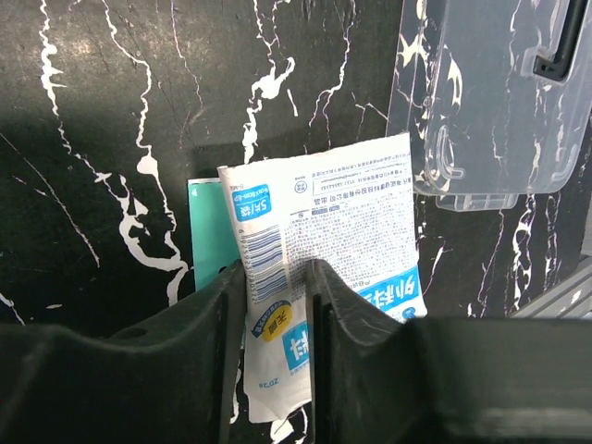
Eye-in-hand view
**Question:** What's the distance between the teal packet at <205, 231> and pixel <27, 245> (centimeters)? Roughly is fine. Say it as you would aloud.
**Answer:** Six centimetres

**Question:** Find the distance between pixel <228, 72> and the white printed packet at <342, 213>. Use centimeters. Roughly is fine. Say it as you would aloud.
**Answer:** Seven centimetres

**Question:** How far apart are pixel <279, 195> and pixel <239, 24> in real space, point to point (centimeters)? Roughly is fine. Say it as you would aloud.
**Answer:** Six centimetres

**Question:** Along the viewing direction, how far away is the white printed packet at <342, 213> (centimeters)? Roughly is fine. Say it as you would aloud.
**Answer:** Fifteen centimetres

